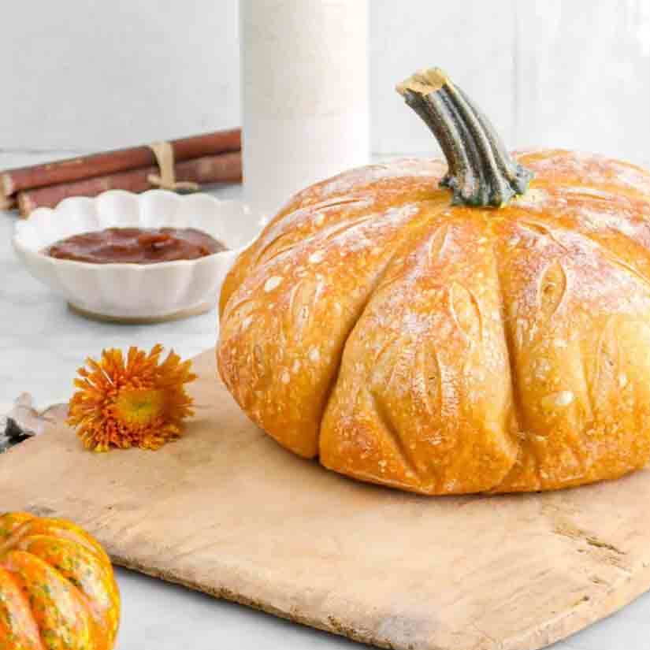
I need the length of the white scalloped bowl seen at 136,279.
A) 2.1 feet
B) 1.2 feet
C) 0.7 feet
D) 0.4 feet

D)

Of the white scalloped bowl seen at 136,279 and the pumpkin-shaped bread loaf seen at 485,315, which sits deeper in the scene?
A) the white scalloped bowl
B) the pumpkin-shaped bread loaf

A)

What is the true 3D distance from the white scalloped bowl seen at 136,279 to the wooden stick bundle seen at 134,182?
A) 1.6 feet
B) 3.4 feet
C) 0.3 feet
D) 0.7 feet

D)

